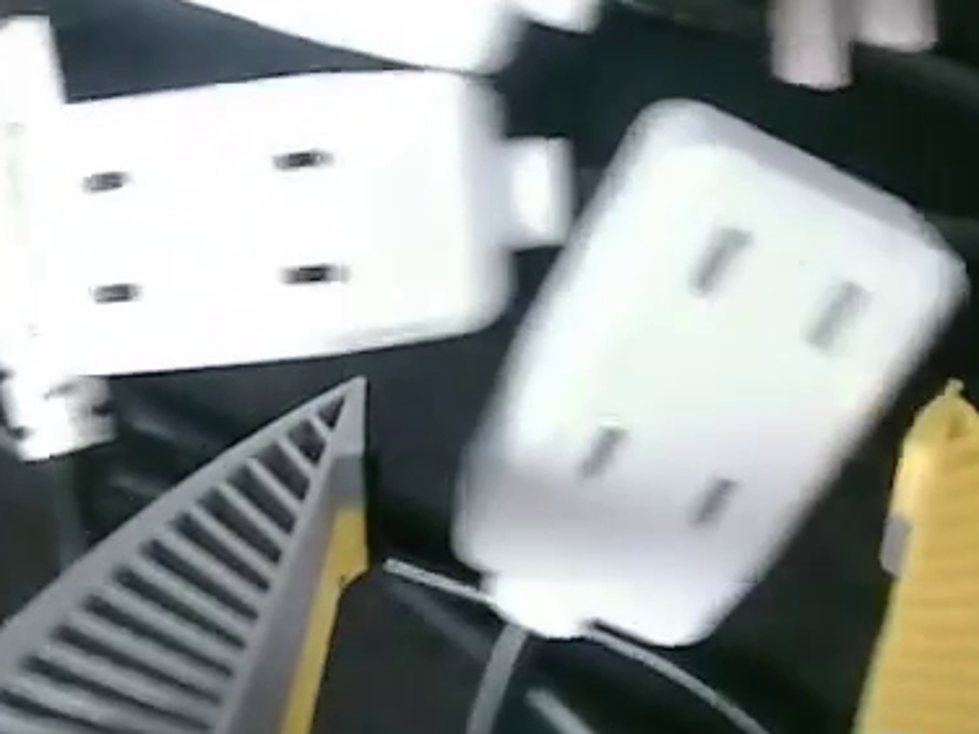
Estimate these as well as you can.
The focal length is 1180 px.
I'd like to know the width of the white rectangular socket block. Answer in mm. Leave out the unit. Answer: 32
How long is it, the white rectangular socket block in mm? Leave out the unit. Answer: 54
